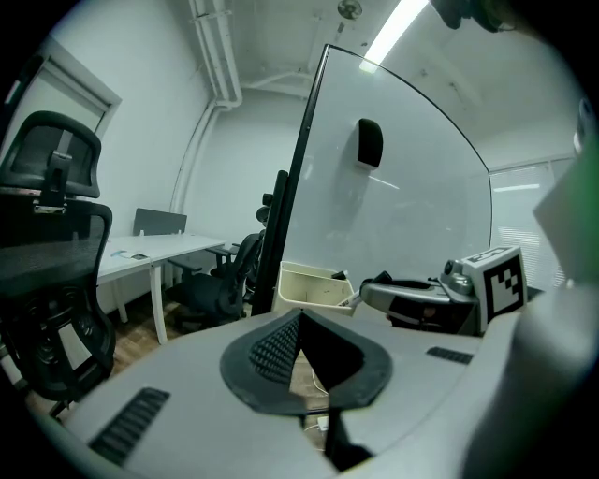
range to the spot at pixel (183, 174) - 146.0cm
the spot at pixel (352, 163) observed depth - 27.1cm
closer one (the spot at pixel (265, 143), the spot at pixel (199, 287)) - the spot at pixel (199, 287)
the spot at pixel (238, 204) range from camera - 174.7cm
